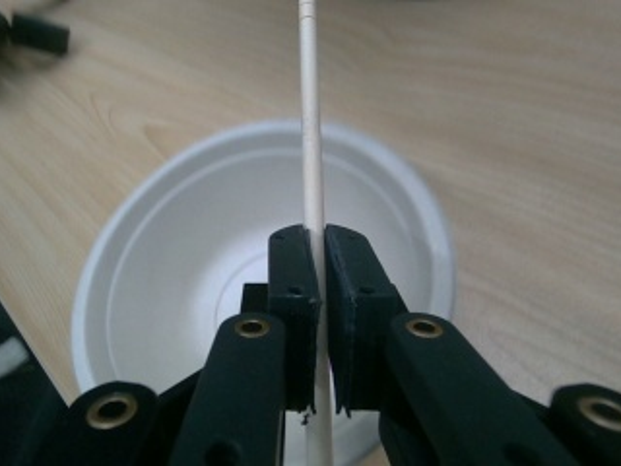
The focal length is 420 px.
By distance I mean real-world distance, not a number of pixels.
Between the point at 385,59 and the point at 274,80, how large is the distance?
64 millimetres

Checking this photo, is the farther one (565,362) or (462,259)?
(462,259)

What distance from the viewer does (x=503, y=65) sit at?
21.8 centimetres

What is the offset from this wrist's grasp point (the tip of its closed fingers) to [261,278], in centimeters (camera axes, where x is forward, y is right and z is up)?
(7.1, -2.2, -1.1)

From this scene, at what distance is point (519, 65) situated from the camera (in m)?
0.215

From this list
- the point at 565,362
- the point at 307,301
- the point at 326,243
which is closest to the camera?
the point at 307,301

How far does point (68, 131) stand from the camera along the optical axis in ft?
0.904

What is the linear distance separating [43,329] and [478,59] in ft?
0.856

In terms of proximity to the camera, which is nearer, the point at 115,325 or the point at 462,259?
the point at 115,325

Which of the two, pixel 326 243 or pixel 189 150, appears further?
pixel 189 150

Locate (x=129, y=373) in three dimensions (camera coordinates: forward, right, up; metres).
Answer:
(0.143, -0.064, -0.050)

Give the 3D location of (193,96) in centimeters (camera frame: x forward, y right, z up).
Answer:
(26.2, -7.5, 8.7)

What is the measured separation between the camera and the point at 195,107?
0.256 metres

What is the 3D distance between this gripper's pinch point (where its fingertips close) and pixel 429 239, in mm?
43

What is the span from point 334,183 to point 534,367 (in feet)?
0.315

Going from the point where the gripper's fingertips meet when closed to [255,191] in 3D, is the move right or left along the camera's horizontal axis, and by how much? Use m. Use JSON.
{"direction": "left", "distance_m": 0.024}

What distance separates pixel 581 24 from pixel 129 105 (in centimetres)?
26.1

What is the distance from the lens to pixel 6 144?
0.936 feet

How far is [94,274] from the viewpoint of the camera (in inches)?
5.91

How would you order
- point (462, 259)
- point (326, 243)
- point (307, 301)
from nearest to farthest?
point (307, 301) → point (326, 243) → point (462, 259)

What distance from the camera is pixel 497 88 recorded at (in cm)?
21.1

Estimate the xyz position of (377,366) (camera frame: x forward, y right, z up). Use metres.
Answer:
(0.080, 0.012, -0.025)

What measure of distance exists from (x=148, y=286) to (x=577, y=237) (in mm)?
168

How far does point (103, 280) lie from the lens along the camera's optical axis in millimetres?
152

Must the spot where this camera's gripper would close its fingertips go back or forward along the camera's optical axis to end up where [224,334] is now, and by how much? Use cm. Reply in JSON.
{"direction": "back", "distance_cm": 4.5}

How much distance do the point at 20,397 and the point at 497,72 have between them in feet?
1.029

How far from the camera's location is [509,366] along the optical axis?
152mm
